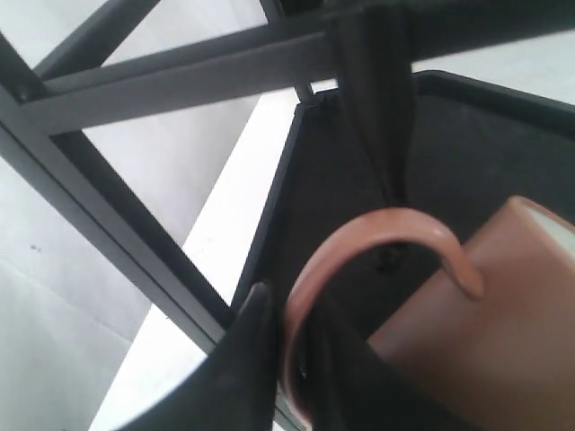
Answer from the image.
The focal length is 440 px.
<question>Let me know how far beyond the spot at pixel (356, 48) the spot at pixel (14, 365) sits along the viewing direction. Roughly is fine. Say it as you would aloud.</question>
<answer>Fourteen inches</answer>
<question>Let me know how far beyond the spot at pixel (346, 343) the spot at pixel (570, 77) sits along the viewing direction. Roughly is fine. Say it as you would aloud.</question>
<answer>Seventeen inches</answer>
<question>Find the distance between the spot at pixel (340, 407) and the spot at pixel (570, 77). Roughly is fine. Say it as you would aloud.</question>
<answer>Twenty-three inches</answer>
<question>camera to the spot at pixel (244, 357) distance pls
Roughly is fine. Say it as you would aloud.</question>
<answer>Three inches</answer>
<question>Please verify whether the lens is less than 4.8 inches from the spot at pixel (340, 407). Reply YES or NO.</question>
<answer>YES</answer>
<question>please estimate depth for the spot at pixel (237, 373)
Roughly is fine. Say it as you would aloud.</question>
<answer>Three inches</answer>
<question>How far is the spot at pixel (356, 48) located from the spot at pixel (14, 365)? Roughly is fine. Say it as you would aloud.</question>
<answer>Twenty inches</answer>
